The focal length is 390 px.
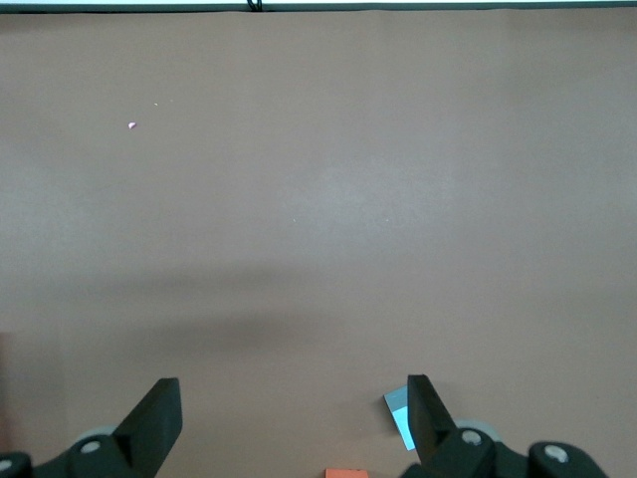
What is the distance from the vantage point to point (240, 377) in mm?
568

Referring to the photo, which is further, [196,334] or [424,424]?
[196,334]

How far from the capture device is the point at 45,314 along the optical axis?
55.4cm

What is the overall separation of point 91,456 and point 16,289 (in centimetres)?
59.2

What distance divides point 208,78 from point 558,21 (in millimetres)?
529

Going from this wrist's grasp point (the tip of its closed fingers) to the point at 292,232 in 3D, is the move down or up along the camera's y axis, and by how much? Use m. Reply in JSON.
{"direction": "up", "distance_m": 0.072}

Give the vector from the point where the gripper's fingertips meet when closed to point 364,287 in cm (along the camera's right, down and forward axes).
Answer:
(7.6, 0.9, 40.8)

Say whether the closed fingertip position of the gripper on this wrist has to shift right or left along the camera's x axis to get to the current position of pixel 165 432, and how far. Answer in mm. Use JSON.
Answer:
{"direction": "left", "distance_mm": 43}

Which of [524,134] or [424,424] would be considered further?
[524,134]

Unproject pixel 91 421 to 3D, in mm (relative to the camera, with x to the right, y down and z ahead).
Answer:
(-338, 267, 561)

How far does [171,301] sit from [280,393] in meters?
0.210

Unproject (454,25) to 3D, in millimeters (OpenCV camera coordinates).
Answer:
(198, -320, 567)

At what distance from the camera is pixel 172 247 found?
0.559m

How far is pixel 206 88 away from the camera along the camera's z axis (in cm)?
55.6

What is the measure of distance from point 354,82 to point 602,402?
62.0 cm

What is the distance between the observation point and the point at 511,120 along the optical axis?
0.573 meters

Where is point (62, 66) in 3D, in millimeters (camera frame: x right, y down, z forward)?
(-372, -251, 548)

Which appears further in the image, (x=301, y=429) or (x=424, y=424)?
(x=301, y=429)

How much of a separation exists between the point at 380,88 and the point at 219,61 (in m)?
0.238

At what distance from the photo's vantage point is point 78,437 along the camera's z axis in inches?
22.09

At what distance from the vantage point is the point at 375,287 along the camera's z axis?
0.572 metres

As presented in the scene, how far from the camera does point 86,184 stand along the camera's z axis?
0.553 meters

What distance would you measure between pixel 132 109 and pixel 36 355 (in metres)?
0.384

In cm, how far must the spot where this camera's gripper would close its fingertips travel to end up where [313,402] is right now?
44.8

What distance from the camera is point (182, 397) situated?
22.26 inches
